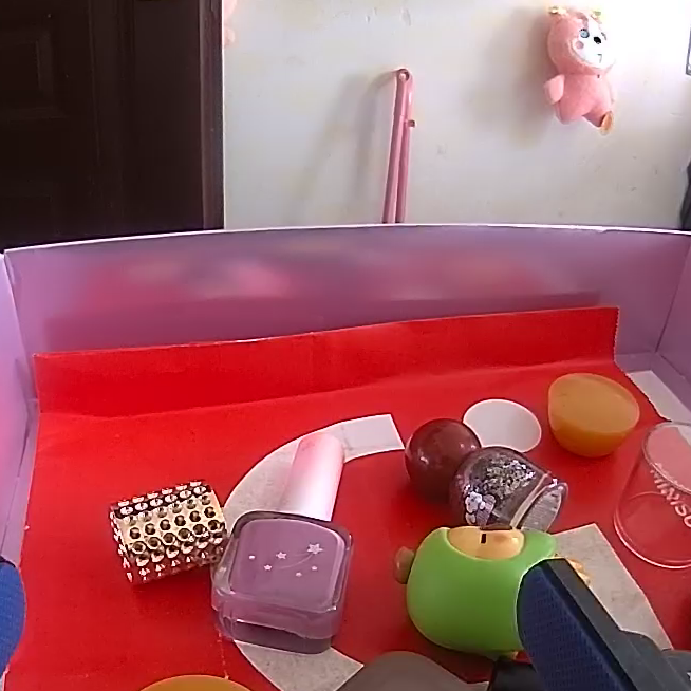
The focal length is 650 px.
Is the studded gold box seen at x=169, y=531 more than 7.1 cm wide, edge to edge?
No.

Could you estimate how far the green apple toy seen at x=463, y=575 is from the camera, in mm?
Roughly 151 mm.

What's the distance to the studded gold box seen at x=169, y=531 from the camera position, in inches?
It's roughly 7.0 in from the lens.

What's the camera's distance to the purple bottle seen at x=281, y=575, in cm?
Around 16.8 cm.

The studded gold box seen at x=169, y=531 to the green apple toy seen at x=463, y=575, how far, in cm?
Roughly 8.1 cm in a straight line.

